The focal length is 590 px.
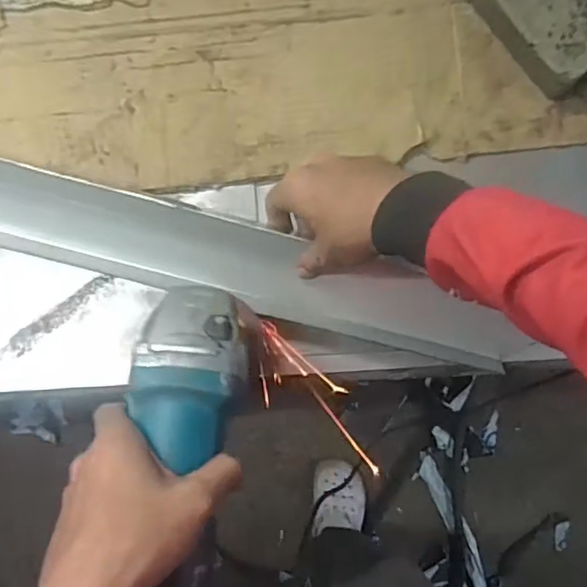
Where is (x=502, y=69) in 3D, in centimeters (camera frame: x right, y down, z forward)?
(17.6, -18.0, 50.9)

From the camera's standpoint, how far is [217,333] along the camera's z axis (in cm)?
39.0

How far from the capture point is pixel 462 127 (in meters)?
0.502

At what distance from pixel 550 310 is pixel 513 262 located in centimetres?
3.0

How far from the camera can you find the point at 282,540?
3.865ft

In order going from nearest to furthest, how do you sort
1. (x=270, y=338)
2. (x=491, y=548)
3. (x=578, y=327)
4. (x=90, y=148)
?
(x=578, y=327) → (x=270, y=338) → (x=90, y=148) → (x=491, y=548)

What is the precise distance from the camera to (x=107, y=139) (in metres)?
0.509

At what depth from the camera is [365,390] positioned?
4.093 feet

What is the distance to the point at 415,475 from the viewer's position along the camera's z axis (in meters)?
1.222

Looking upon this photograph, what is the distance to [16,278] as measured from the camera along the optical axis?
49.5 centimetres

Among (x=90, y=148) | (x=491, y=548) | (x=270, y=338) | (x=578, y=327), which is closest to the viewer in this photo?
(x=578, y=327)

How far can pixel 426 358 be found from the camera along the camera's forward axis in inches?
18.61

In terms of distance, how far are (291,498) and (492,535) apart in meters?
0.446

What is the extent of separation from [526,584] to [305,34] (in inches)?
46.56

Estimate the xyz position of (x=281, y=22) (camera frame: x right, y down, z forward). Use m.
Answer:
(-0.006, -0.216, 0.521)

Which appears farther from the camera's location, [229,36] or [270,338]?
[229,36]

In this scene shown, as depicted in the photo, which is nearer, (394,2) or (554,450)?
(394,2)

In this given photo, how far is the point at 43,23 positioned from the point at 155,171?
0.491 feet

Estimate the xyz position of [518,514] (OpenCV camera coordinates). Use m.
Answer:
(0.492, 0.484, 1.199)

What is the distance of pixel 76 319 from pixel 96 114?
167mm

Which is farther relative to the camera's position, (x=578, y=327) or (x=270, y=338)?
(x=270, y=338)

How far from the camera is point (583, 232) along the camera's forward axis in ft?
0.891

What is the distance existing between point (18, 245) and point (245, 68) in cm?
23.3
